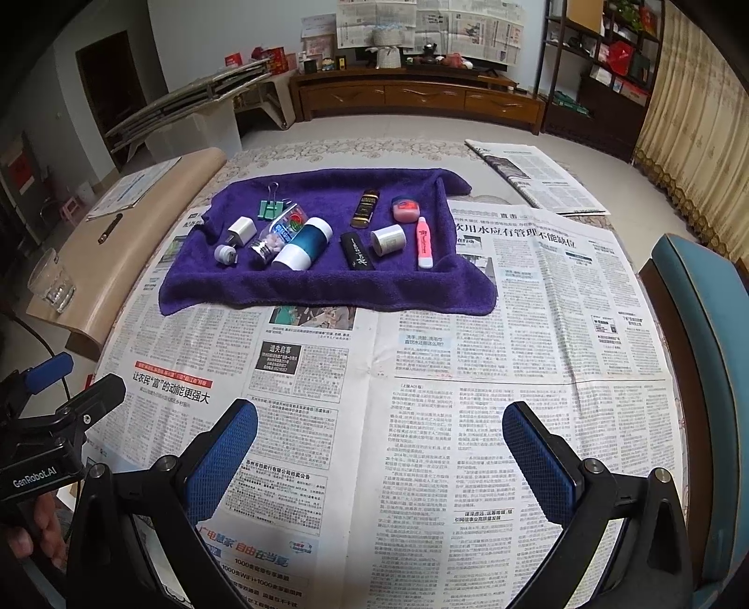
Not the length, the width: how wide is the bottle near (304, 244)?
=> 0.034 m
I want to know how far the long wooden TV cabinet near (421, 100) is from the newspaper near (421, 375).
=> 2.062 m
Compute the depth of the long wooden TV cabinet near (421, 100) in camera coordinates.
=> 1.566 m
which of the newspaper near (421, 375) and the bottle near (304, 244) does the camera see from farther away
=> The bottle
